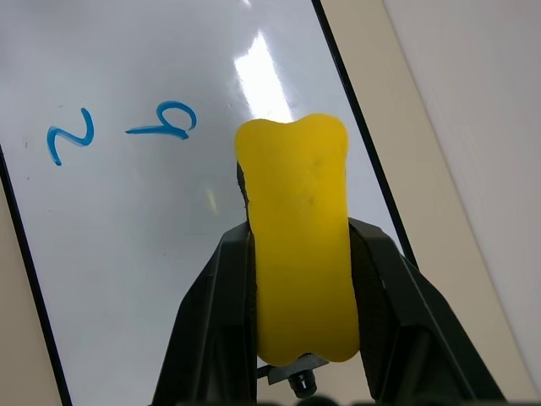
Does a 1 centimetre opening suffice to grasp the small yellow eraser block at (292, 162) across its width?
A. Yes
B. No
B

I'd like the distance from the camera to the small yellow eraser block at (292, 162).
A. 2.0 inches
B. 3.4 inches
B

